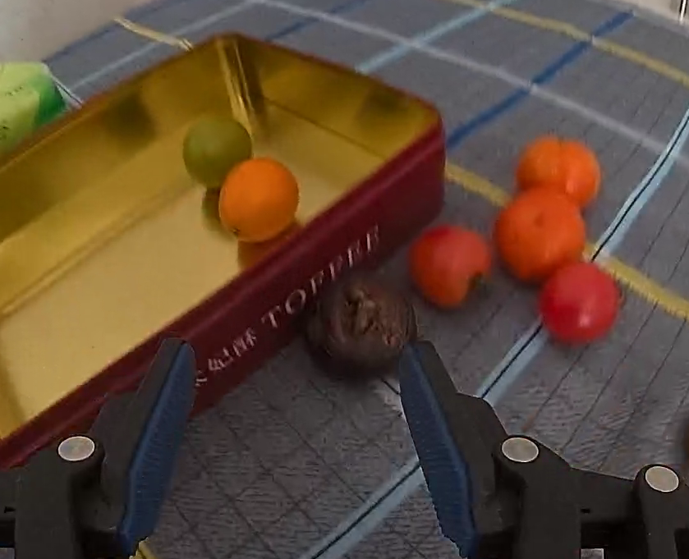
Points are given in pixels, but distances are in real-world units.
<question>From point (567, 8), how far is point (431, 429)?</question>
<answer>17.4 inches</answer>
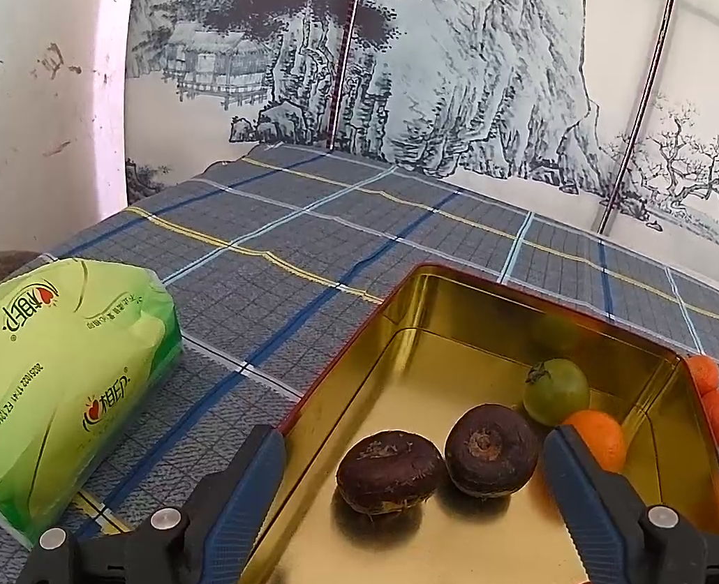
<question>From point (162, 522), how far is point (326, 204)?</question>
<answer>15.8 inches</answer>
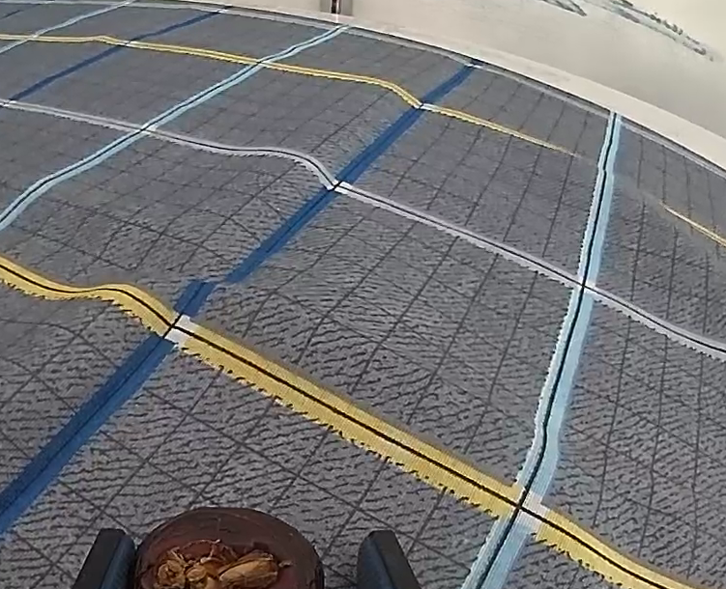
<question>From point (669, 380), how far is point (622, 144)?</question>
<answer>8.0 inches</answer>
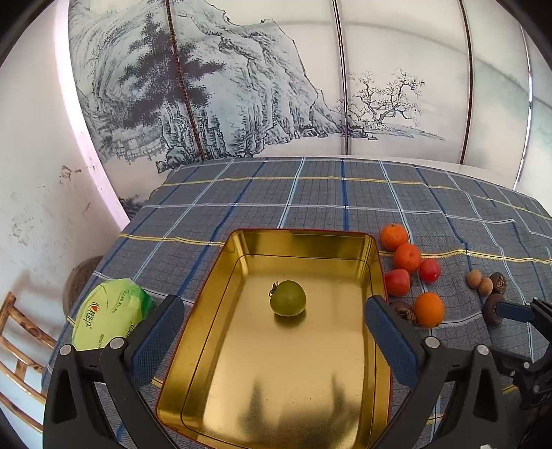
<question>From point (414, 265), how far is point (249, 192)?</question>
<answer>13.1 inches</answer>
